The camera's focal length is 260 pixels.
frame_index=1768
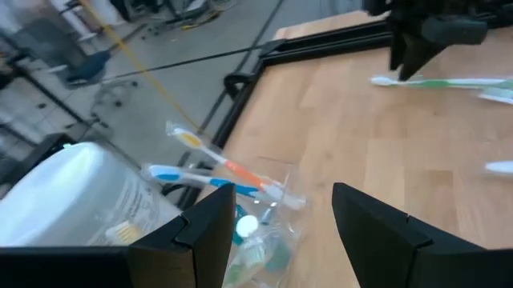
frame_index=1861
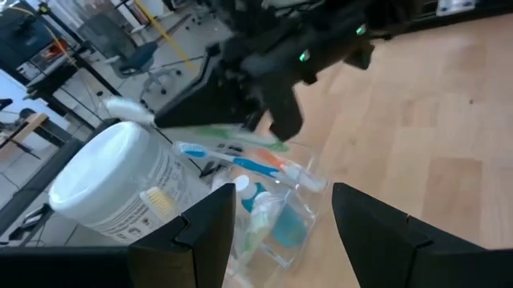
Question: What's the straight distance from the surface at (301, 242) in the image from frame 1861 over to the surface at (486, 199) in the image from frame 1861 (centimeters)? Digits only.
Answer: 20

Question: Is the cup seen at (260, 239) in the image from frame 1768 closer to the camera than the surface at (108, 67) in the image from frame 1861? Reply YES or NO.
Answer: YES

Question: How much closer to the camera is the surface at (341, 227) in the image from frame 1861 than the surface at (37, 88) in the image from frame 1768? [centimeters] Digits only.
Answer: 240

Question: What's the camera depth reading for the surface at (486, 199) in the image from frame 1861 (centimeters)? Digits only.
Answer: 26

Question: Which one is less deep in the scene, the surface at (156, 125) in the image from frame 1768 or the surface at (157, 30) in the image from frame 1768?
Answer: surface at (156, 125) in the image from frame 1768

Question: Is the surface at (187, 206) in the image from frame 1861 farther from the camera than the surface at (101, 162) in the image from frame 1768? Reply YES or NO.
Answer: YES

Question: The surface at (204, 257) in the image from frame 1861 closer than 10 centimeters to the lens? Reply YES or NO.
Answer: YES

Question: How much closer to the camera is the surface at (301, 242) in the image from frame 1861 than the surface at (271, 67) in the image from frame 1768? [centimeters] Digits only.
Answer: 29

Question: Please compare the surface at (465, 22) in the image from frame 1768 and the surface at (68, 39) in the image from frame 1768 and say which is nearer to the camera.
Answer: surface at (465, 22) in the image from frame 1768

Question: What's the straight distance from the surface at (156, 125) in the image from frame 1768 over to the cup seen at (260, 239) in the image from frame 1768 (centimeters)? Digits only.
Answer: 249

